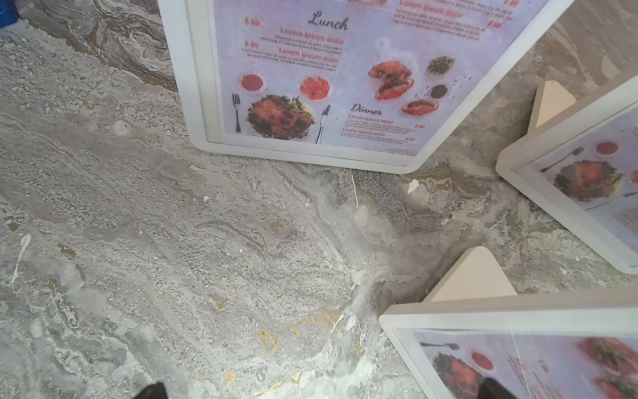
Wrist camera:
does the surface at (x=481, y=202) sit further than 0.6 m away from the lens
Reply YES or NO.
NO
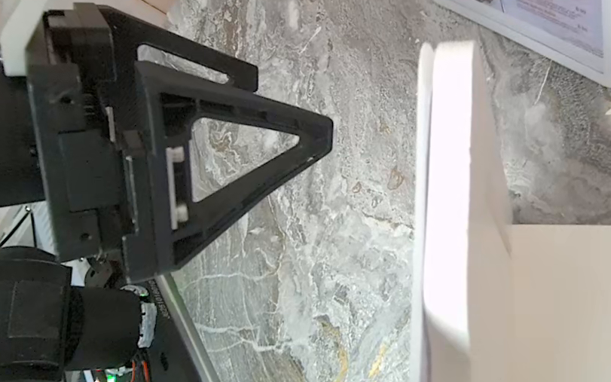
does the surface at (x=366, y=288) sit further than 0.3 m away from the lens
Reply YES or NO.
YES
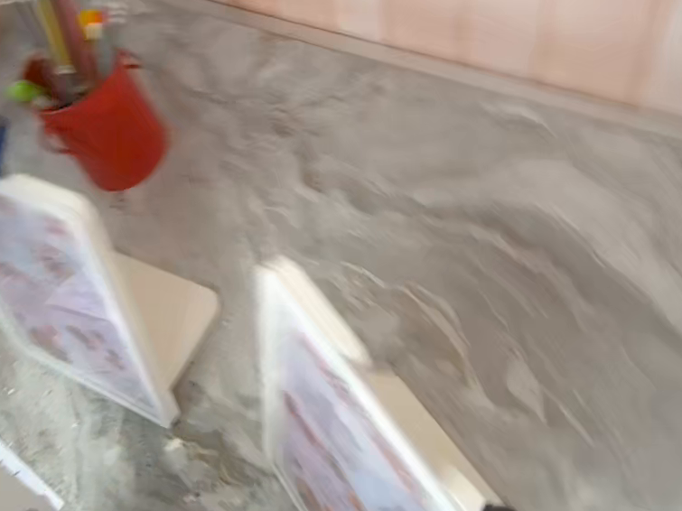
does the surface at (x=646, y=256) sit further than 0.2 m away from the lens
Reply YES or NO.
YES
